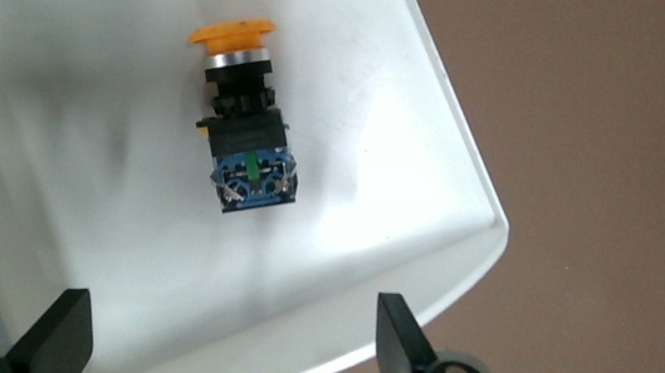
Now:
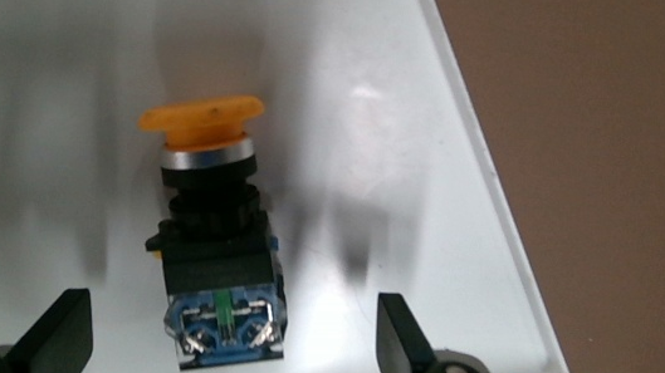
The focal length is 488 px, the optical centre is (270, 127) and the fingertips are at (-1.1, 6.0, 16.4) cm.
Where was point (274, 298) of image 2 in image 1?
[287, 158]
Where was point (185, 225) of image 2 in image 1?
[223, 107]
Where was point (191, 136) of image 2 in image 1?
[225, 44]
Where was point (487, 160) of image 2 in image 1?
[439, 65]
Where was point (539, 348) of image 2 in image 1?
[487, 208]
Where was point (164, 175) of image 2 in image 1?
[206, 74]
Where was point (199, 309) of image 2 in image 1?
[234, 168]
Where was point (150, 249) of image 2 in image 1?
[199, 126]
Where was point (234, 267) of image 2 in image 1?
[259, 135]
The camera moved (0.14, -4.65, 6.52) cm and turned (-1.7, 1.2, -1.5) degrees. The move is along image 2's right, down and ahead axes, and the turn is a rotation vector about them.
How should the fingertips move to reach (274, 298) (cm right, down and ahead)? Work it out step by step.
Same point in image 1: (287, 158)
Lens distortion: small
With the camera's turn undone = (287, 158) rotated by (1.7, -1.2, 1.5) degrees = (276, 144)
Parallax in y = 144 - 298 = -154 px
Pixels from centre = 144 - 127 = 17 px
Depth = (focal length * move down - pixels from centre * move ahead) / parallax = (488 * (-4.65) - 17 * 6.52) / (-154) = (-2269.2 - 110.84) / (-154) = -2380.04 / (-154) = 15.5 cm
Right of the camera = (x - centre x) * depth / focal length = (274 - 270) * 15.5 / 488 = 0.1 cm
Down from the camera = (y - centre y) * depth / focal length = (298 - 127) * 15.5 / 488 = 5.4 cm
From the fingertips = (right, down, depth) - fingertips = (0.1, 5.4, 15.5) - (-1.1, 6.0, 16.4) = (1.2, -0.6, -0.9) cm
If I closed now, would that point be between the fingertips? yes
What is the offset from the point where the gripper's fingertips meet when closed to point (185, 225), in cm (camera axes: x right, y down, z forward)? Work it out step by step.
Same point in image 1: (223, 107)
Lens distortion: small
With the camera's turn undone = (223, 107) rotated by (1.7, -1.2, 1.5) degrees = (213, 91)
Parallax in y = 91 - 225 = -134 px
Pixels from centre = 91 - 127 = -36 px
Depth = (focal length * move down - pixels from centre * move ahead) / parallax = (488 * (-4.65) - (-36) * 6.52) / (-134) = (-2269.2 - (-234.72)) / (-134) = -2034.48 / (-134) = 15.2 cm
Right of the camera = (x - centre x) * depth / focal length = (185 - 270) * 15.2 / 488 = -2.6 cm
Down from the camera = (y - centre y) * depth / focal length = (225 - 127) * 15.2 / 488 = 3.1 cm
From the fingertips = (right, down, depth) - fingertips = (-2.6, 3.1, 15.2) - (-1.1, 6.0, 16.4) = (-1.5, -2.9, -1.2) cm
If I closed now, would that point be between the fingertips? no
